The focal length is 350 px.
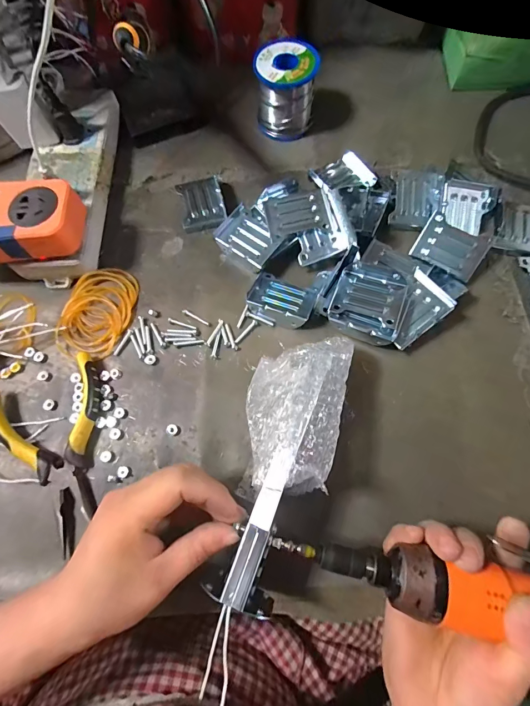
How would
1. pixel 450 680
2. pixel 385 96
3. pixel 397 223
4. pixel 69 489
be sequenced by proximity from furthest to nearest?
pixel 385 96, pixel 397 223, pixel 69 489, pixel 450 680

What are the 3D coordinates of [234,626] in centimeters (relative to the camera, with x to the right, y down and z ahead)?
(-2.9, 25.7, 33.2)

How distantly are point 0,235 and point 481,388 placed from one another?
1.377 ft

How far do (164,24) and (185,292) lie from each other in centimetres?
33.3

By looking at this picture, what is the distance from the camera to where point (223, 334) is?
32.1 centimetres

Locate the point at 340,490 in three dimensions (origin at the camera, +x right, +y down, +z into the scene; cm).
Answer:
(6.0, 10.8, 27.8)

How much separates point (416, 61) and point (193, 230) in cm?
35.2

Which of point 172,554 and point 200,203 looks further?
point 200,203

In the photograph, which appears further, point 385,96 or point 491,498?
point 385,96

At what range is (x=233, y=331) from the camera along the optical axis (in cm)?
32.4

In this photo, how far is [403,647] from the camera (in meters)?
0.22

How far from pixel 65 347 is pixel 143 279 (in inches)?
3.74

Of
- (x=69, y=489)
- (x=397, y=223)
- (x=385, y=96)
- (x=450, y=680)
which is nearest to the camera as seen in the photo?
(x=450, y=680)

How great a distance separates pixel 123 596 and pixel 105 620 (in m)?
0.02

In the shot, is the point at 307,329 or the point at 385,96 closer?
the point at 307,329

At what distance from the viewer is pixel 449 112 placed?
1.308 ft

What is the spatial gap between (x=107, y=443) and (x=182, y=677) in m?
0.20

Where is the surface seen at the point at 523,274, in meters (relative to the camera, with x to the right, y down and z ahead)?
(0.240, -0.073, 0.329)

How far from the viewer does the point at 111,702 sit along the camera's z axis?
0.27 m

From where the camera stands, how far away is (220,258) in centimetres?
35.4

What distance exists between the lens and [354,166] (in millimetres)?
375

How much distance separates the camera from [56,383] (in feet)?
1.04

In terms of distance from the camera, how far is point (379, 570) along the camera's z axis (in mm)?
209
